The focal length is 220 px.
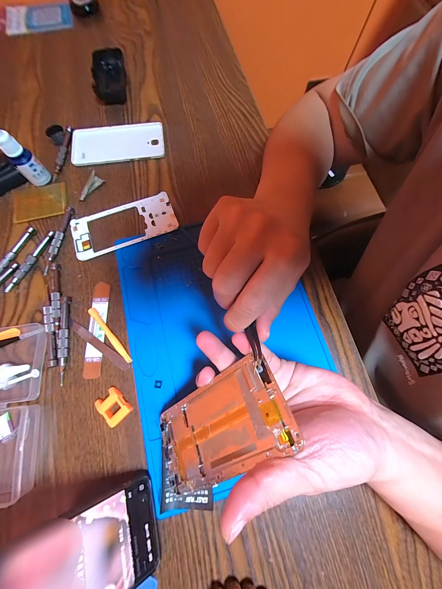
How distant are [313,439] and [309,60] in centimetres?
98.1

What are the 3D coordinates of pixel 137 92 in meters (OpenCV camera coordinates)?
(-0.152, -0.370, 0.407)

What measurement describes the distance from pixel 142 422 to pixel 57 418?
97mm

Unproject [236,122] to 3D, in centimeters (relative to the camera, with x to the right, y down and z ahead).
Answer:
(2.6, -29.4, 38.1)

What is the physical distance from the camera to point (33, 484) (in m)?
0.232

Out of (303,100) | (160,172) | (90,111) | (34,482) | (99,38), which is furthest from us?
(99,38)

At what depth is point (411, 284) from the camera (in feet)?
0.761

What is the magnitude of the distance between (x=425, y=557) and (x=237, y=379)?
26.8 cm

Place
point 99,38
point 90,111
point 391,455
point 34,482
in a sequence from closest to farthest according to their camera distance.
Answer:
point 391,455 < point 34,482 < point 90,111 < point 99,38

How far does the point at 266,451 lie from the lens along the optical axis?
0.152 m

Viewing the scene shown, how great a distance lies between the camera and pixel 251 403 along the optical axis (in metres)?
0.168

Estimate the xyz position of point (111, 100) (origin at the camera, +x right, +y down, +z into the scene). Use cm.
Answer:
(-18.9, -33.4, 38.3)

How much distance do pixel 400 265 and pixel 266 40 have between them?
2.101 ft

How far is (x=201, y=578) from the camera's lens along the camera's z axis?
211 millimetres

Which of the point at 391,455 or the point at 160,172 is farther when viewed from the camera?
the point at 160,172

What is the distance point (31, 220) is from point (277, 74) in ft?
2.617

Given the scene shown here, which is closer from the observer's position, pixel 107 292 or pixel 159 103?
pixel 107 292

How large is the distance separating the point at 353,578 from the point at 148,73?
0.761m

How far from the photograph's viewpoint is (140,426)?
9.71 inches

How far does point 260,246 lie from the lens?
156 mm

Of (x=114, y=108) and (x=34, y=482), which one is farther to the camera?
(x=114, y=108)

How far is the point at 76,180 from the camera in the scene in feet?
1.129

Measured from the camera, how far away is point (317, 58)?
26.82 inches
